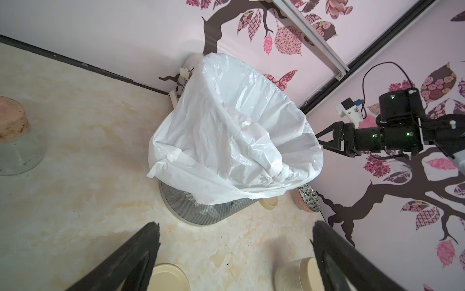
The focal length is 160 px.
Measure the width of the white bag from the image. Use mm. Number only.
207

The lid located at (x=168, y=278) from the white bag located at (x=235, y=146), distance, in mm? Number only.
181

